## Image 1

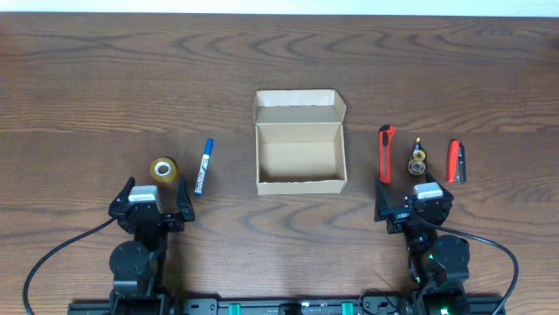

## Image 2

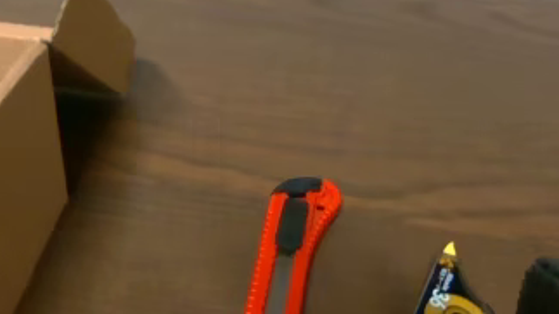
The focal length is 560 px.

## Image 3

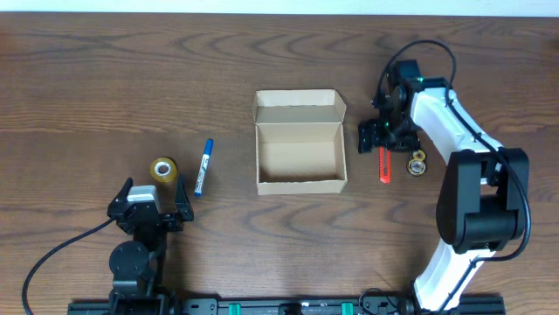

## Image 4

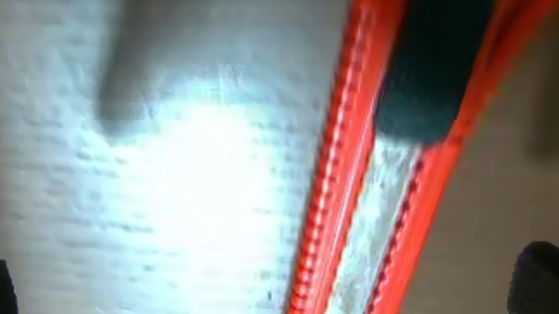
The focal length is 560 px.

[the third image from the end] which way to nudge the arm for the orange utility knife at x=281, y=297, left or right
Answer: right
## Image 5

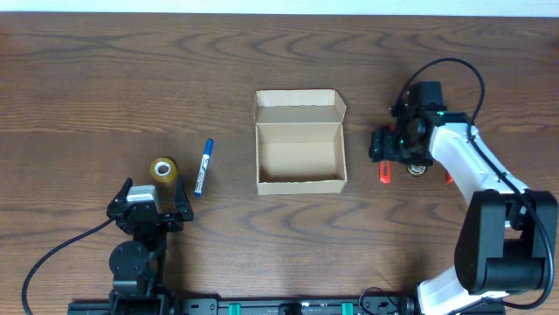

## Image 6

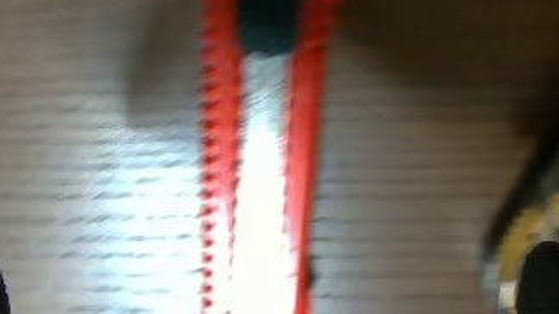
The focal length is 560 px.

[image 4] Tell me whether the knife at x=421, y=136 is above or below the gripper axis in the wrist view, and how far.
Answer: 2.3 cm up
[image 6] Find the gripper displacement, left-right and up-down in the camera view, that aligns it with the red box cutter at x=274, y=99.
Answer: 0.7 cm right, then 2.0 cm up
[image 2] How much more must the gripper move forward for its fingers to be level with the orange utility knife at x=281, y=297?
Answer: 12.8 cm
